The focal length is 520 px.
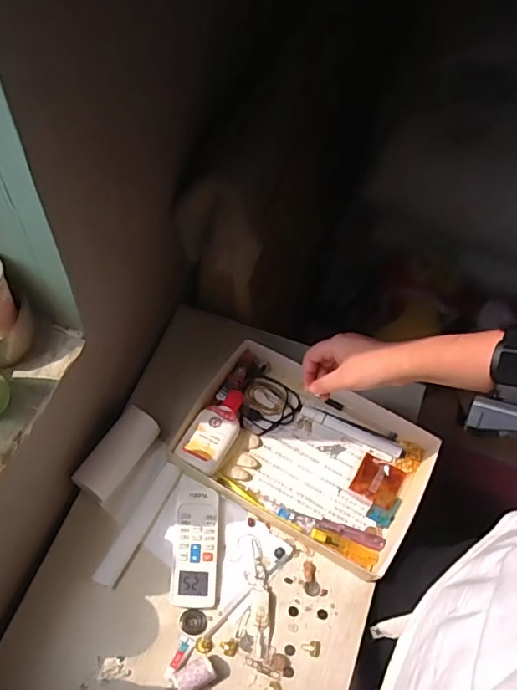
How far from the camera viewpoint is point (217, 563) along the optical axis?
60.4cm

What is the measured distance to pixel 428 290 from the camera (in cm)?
110.3

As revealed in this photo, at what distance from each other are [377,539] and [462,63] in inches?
31.40

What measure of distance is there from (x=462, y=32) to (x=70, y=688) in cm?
106.6

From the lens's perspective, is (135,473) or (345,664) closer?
(345,664)

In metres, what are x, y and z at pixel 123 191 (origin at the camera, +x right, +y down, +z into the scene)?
(-0.191, -0.203, 0.760)

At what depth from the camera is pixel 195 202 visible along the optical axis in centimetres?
75.5

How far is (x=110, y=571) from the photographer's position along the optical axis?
23.25 inches

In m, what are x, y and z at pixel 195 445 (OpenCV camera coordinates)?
(-0.084, 0.134, 0.663)

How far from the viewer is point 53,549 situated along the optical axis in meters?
0.59

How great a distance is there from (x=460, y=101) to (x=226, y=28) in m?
0.45

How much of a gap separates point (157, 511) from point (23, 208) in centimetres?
38.7

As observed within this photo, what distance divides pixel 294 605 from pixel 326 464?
0.19 meters

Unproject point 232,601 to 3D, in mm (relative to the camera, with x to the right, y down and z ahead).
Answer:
(-32, 311, 586)

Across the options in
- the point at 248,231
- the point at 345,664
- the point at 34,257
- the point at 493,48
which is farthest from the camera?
the point at 493,48

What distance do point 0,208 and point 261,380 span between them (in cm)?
42.1

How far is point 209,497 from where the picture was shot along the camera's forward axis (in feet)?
2.12

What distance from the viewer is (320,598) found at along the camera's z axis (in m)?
0.61

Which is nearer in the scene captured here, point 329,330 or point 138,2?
point 138,2

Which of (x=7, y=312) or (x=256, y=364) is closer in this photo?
(x=7, y=312)

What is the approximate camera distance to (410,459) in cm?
71.6

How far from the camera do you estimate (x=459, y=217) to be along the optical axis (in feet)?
3.87

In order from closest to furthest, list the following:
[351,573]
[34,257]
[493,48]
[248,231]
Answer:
[34,257]
[351,573]
[248,231]
[493,48]
